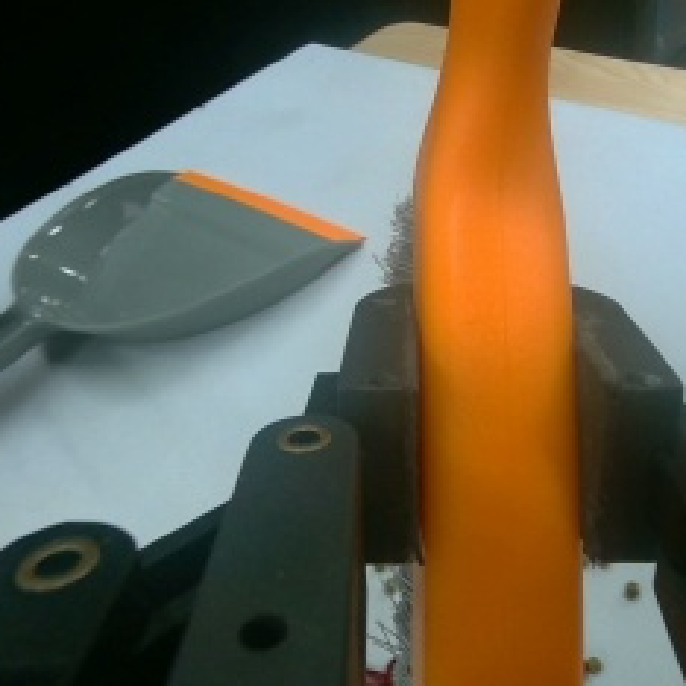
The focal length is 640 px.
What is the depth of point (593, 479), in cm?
8.2
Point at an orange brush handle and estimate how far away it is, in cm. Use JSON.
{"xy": [499, 602], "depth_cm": 8.2}
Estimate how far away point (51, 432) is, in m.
0.306
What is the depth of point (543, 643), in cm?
8.3
